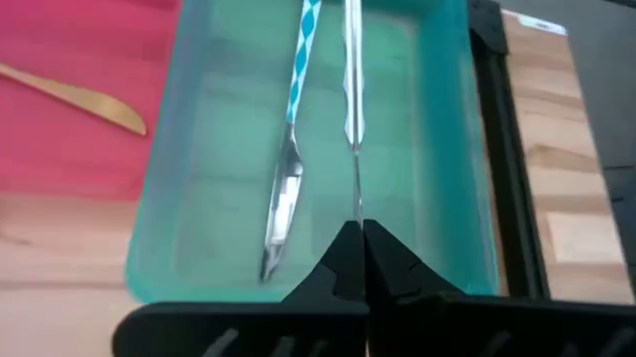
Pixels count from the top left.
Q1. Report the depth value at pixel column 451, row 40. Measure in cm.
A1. 26.9

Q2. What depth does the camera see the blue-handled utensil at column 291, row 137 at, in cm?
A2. 24.8

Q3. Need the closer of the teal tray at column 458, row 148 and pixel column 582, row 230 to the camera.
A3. teal tray at column 458, row 148

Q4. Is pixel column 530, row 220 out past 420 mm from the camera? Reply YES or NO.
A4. NO

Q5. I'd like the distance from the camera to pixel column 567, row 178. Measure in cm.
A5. 32.2

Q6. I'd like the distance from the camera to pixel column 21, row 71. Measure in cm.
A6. 21.0

